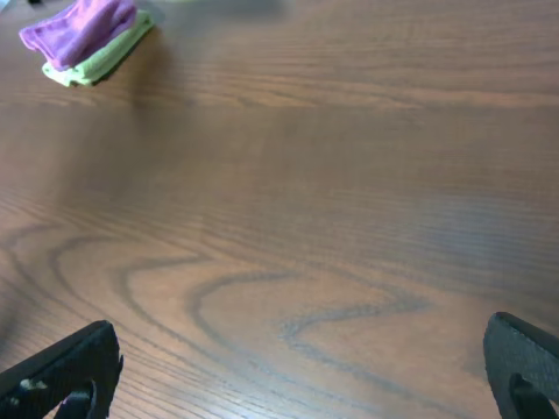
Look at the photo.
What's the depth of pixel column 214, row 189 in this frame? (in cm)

It's 39.5 centimetres away.

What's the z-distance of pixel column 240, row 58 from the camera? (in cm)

The camera is 47.5 centimetres from pixel column 240, row 58.

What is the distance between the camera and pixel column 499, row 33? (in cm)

It's 35.1 centimetres away.

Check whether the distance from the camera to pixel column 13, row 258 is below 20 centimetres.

no

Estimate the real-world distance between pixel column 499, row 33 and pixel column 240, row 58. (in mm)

Best guess: 288 millimetres.

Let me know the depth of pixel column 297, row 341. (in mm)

Somewhere near 295 millimetres.

